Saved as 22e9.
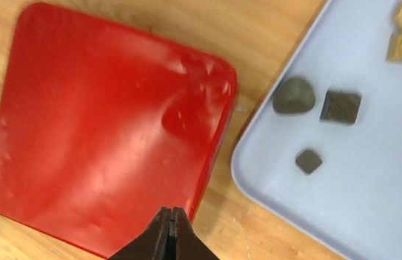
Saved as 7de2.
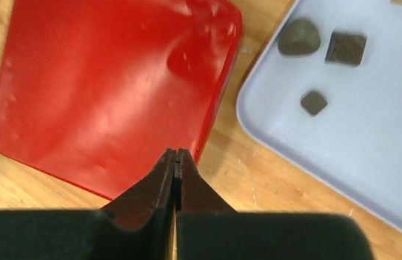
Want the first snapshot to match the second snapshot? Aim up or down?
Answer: down
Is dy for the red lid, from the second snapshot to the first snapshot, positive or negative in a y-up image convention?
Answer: negative
